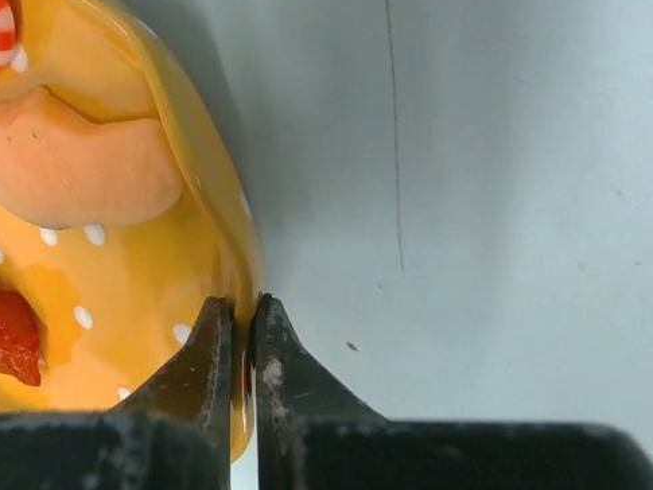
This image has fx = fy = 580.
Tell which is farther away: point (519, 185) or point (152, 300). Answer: point (152, 300)
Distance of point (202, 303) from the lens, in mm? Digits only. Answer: 148
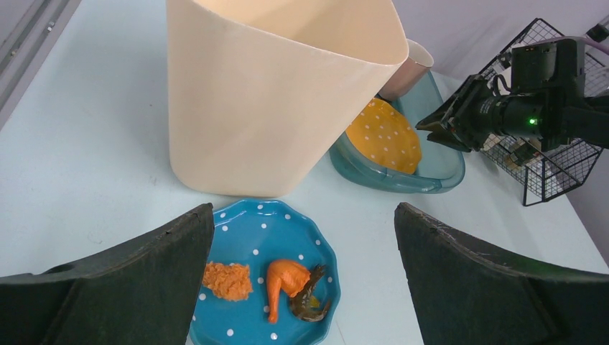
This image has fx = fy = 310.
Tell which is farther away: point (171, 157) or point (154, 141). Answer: point (154, 141)
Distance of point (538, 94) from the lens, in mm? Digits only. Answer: 378
